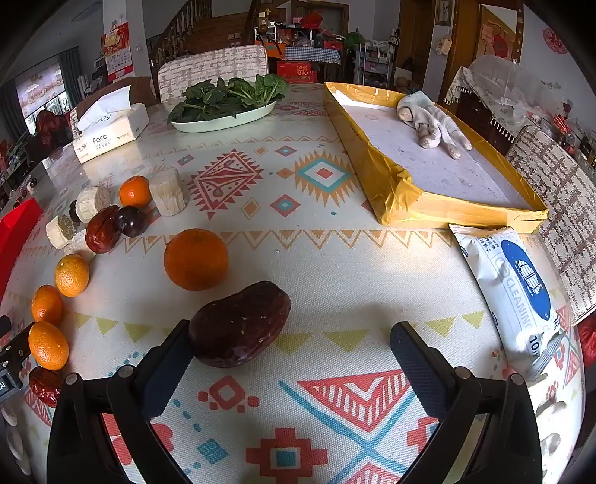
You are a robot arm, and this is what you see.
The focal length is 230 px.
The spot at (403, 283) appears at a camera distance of 13 cm.
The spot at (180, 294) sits 13 cm from the camera.
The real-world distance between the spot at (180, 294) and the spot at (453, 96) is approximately 183 cm.
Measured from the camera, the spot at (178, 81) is 56 cm away.
